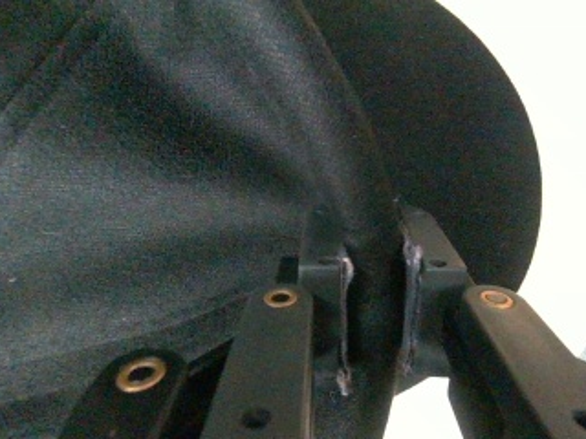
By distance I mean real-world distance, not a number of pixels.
Input: I'd like to know the distance between the spot at (334, 308) and the spot at (341, 273).
Output: around 0.8 centimetres
Input: Depth of the spot at (368, 213) from the viewer?
Output: around 8.9 centimetres
Input: Which is nearest the camera out of the spot at (149, 308) and the spot at (341, 273)?
Output: the spot at (341, 273)
